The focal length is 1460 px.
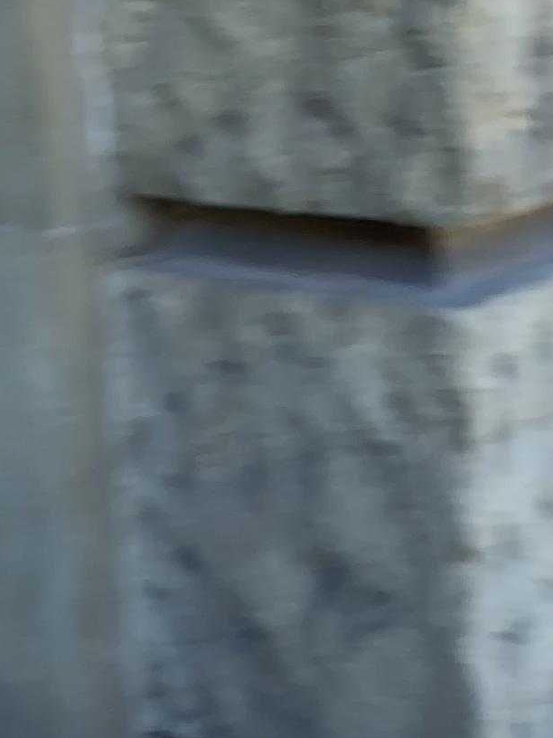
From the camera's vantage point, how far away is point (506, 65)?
1039 mm

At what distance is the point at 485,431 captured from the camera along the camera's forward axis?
3.65ft

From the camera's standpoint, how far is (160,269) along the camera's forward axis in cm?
129

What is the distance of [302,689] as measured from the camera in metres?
1.29

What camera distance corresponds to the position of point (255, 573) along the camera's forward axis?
129cm

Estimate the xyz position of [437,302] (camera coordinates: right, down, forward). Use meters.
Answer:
(0.12, -0.05, 1.10)

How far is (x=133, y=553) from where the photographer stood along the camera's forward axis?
4.50ft

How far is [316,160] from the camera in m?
1.12

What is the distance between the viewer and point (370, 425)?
1.15 meters

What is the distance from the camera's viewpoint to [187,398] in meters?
1.29
